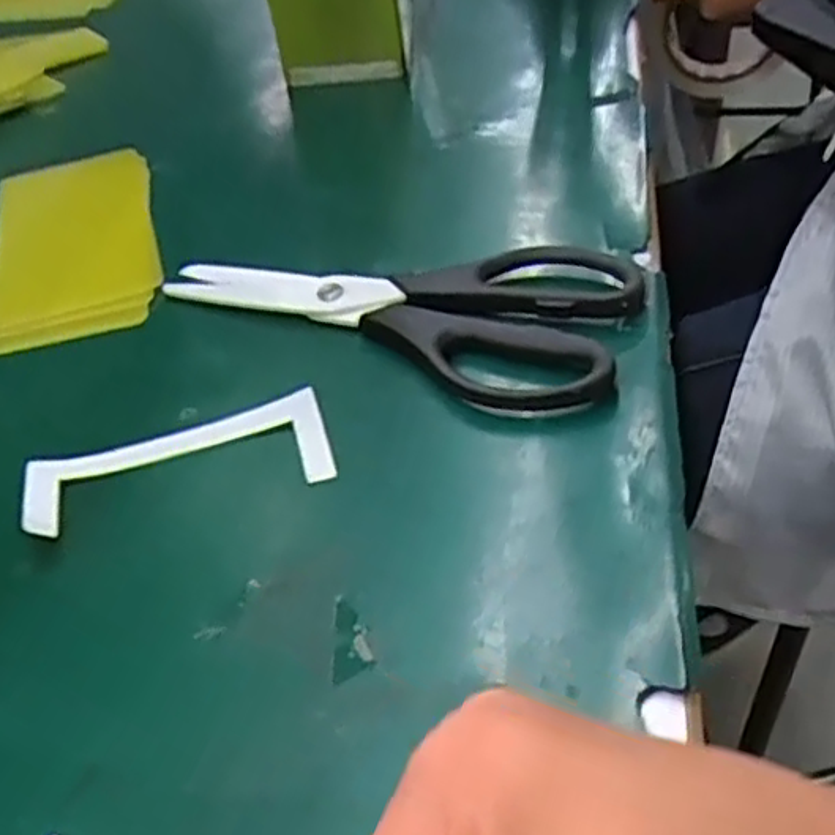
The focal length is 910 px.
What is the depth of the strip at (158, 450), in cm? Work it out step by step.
Edges: (20, 514), (326, 430)
Actual size ≈ 10.4 cm
Size in pixels = √((326 - 20)² + (514 - 430)²) = 317 px
Distance = focal length · actual size / size in pixels = 910 · 10.4 / 317 = 29.9 cm
